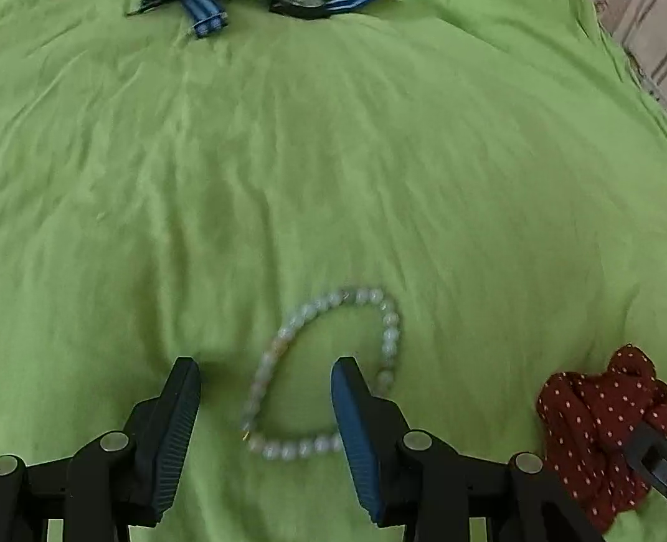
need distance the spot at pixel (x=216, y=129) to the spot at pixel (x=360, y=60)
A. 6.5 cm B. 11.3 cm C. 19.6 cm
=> B
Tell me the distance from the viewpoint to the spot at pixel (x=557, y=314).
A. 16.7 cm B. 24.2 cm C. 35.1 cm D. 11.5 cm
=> A
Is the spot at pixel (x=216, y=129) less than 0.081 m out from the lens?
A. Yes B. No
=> B
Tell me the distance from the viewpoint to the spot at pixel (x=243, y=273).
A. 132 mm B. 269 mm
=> A
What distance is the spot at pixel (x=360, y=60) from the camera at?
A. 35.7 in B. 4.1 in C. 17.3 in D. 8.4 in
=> D
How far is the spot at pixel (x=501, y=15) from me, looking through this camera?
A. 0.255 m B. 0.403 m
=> A
